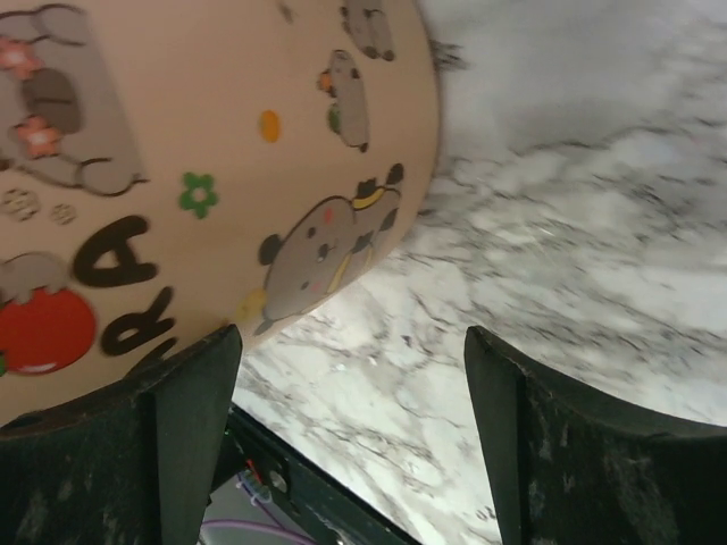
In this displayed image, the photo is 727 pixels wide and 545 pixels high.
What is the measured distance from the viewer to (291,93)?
13.7 cm

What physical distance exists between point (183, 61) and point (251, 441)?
518mm

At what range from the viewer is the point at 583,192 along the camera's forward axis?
18.9 cm

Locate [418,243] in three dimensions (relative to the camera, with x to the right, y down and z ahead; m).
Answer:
(0.030, -0.019, 0.260)

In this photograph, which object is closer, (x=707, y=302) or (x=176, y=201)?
(x=176, y=201)

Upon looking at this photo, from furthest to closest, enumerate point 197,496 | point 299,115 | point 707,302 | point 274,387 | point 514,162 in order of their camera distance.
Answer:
point 274,387 > point 514,162 > point 707,302 > point 299,115 > point 197,496

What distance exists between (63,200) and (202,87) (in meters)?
0.044

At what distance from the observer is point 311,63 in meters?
0.142

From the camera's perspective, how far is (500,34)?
0.187 m

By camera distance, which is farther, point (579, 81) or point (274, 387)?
point (274, 387)

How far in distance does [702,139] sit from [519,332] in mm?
119

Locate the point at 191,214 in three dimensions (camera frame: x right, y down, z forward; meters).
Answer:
(-0.047, -0.017, 0.119)

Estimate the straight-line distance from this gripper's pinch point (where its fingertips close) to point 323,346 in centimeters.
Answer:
22.7

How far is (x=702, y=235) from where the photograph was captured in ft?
0.544

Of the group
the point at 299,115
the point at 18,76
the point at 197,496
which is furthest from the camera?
the point at 299,115

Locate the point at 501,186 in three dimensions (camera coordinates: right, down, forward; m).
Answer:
(0.064, -0.043, 0.213)

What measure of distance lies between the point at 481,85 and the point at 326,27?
0.085 meters

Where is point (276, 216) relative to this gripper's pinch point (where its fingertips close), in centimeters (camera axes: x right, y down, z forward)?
(-2.3, -3.8, -0.7)

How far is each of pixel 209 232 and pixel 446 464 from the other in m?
0.266

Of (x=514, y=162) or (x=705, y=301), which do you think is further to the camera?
(x=514, y=162)

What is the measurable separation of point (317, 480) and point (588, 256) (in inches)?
15.67

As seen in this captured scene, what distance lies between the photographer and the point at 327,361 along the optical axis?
0.374 metres

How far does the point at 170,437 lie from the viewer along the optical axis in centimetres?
9.8

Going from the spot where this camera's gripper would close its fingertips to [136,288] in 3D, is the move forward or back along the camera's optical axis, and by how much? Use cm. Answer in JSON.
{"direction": "back", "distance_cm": 3.5}

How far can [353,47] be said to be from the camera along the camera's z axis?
0.158m

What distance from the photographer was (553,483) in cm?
7.4

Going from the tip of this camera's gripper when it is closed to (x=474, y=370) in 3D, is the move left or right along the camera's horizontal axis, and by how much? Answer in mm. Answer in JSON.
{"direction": "right", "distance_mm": 38}
